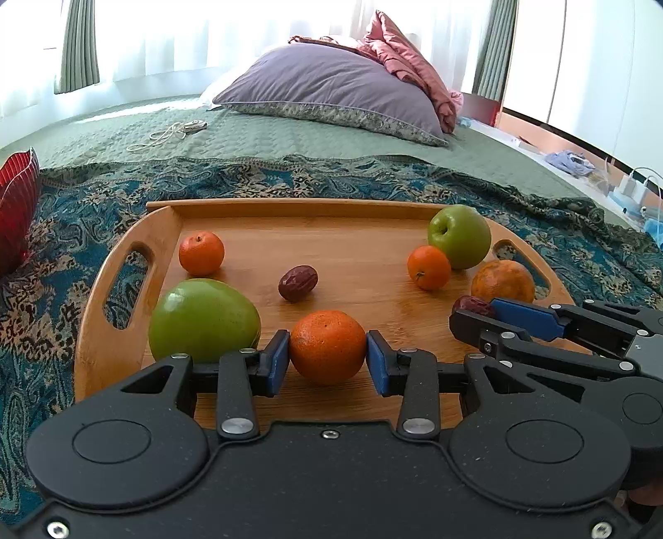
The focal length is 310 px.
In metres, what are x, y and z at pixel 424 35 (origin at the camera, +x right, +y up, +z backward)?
(0.496, 1.178, -1.240)

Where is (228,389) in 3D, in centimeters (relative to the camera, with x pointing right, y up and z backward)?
(-2.8, -3.5, -7.6)

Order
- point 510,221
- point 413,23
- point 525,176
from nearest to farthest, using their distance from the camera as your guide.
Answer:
1. point 510,221
2. point 525,176
3. point 413,23

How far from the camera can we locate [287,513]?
0.037 meters

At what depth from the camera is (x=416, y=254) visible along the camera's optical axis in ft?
0.761

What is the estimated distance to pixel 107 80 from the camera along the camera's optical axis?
1060mm

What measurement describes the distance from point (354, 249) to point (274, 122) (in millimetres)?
606

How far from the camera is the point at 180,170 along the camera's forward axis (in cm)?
39.9

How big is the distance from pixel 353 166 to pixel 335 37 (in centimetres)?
89.3

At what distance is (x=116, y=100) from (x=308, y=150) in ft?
4.488

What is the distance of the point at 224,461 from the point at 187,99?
1440 millimetres

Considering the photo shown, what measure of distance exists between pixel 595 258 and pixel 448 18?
1533 millimetres

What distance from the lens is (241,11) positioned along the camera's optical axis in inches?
41.29

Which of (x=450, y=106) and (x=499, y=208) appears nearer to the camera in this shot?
(x=499, y=208)

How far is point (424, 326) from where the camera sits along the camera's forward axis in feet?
0.681

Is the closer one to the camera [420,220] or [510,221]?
[420,220]

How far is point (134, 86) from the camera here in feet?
3.741

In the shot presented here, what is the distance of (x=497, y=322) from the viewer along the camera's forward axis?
0.479 feet

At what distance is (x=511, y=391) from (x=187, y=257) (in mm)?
209

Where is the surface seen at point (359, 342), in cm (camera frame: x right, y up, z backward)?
(1.3, -3.7, -13.9)

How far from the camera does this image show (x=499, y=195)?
447 mm

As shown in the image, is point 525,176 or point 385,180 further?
point 525,176

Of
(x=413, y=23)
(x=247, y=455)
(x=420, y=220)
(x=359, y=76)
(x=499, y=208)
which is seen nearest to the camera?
(x=247, y=455)
